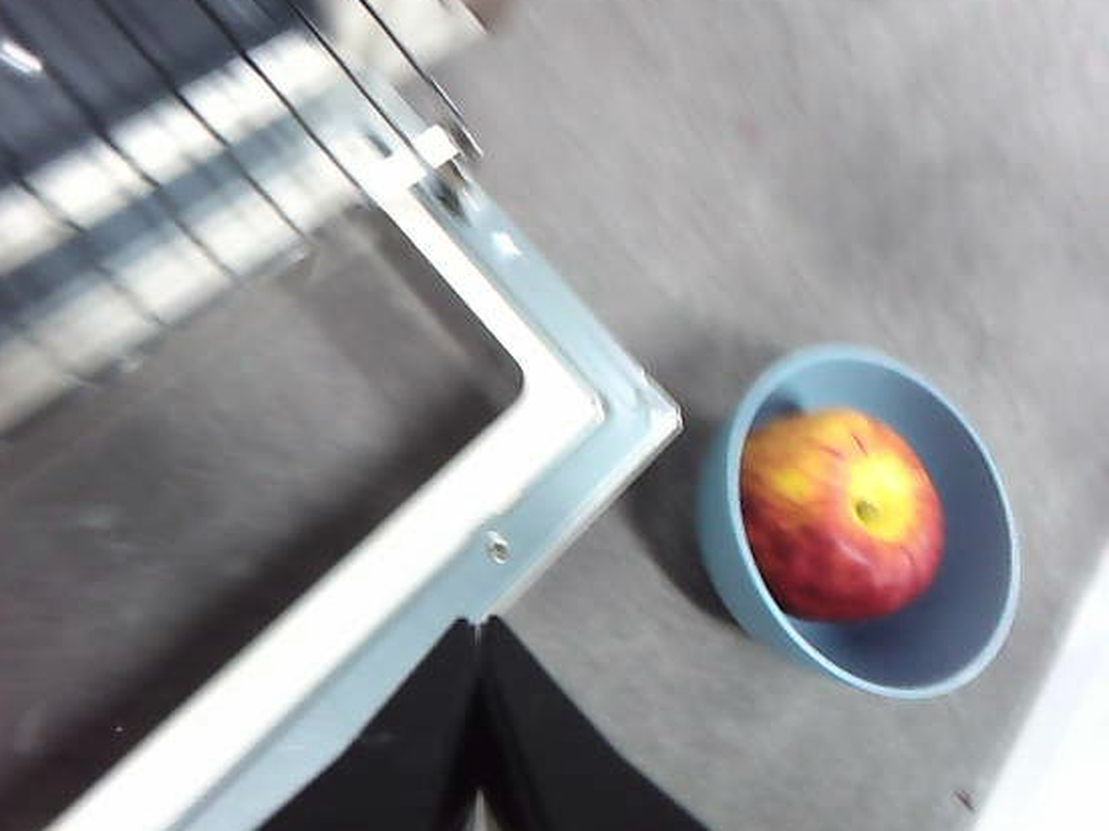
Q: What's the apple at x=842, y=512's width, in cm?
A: 6.6 cm.
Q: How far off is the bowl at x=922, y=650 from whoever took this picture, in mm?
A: 328 mm.
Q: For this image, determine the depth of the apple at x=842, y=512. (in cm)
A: 30.3 cm.
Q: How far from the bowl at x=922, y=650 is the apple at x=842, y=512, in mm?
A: 69 mm.
